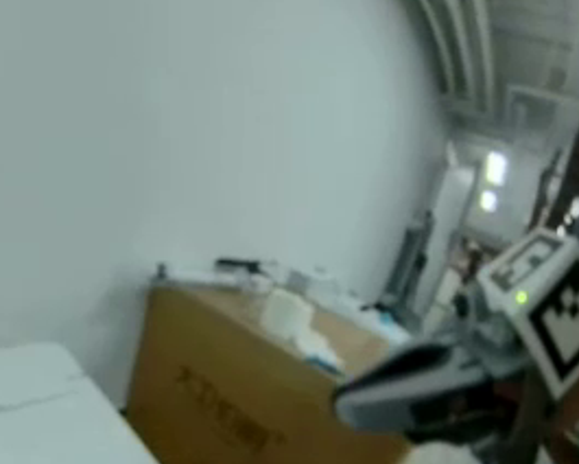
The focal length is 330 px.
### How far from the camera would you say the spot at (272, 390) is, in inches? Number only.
27.9

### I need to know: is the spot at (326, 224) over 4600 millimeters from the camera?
No

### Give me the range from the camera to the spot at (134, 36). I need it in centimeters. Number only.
73.8

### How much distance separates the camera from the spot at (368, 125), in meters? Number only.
2.058

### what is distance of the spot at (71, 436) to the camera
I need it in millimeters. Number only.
385

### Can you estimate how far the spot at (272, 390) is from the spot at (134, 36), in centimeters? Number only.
91.7

